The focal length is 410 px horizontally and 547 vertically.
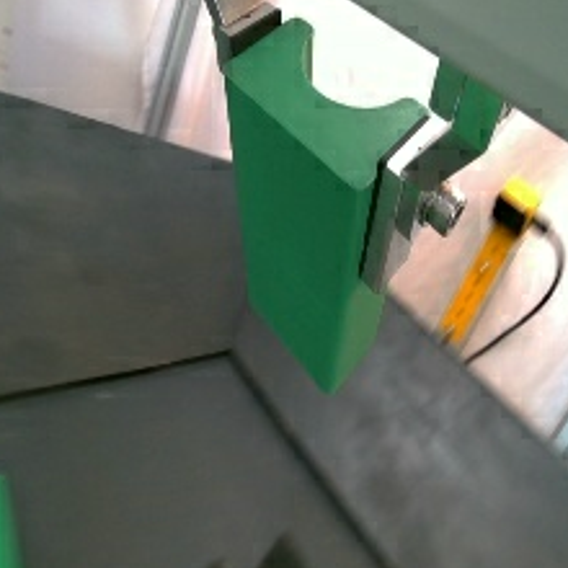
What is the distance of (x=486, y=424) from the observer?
47.0 centimetres

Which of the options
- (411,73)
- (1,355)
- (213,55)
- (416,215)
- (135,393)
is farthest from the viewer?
(213,55)

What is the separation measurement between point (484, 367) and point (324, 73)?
0.456 metres

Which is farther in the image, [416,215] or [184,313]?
[184,313]

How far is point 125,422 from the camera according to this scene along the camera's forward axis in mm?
397

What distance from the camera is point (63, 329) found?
0.385 m

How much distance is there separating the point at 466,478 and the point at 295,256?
404mm

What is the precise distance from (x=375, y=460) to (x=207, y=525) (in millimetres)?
204

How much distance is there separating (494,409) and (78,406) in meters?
0.455

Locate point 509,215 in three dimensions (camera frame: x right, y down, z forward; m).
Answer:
(0.282, -0.064, 0.498)

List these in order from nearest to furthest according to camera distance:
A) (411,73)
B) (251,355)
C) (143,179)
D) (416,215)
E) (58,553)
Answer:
1. (416,215)
2. (58,553)
3. (143,179)
4. (251,355)
5. (411,73)

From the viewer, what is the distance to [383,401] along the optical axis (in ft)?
1.630

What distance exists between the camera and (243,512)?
1.284 ft

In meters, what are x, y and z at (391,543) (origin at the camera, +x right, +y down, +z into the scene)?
(0.114, 0.208, 0.431)

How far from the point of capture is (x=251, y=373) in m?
0.538

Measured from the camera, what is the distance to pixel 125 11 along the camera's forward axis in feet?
2.893

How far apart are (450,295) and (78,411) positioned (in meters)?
0.495

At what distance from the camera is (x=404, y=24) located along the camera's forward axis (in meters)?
0.072

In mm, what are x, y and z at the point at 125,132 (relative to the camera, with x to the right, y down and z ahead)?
(-180, -129, 456)

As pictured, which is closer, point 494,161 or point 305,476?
point 305,476

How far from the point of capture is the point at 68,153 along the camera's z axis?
404 mm

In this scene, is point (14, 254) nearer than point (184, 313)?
Yes

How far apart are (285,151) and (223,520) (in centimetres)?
32.6
